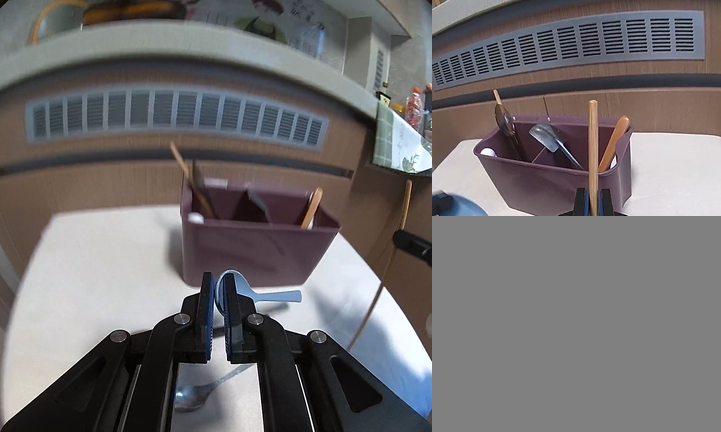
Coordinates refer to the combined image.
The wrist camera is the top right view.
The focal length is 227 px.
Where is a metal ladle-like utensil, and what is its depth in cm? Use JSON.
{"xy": [545, 136], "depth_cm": 26.7}
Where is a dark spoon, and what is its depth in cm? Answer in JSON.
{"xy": [506, 118], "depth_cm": 29.6}
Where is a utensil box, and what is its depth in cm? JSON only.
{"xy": [550, 182], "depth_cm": 22.8}
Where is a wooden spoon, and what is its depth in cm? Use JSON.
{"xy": [614, 142], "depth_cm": 24.4}
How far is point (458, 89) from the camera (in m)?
0.446
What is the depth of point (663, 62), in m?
0.339
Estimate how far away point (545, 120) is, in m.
0.297
